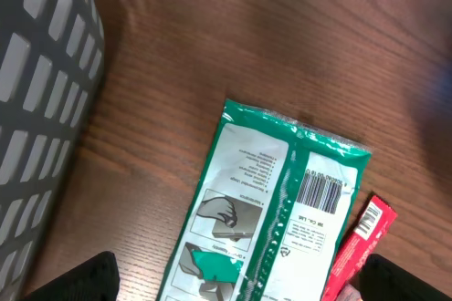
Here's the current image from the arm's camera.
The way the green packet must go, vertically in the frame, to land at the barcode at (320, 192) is up.
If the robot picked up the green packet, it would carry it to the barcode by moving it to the right in the frame.
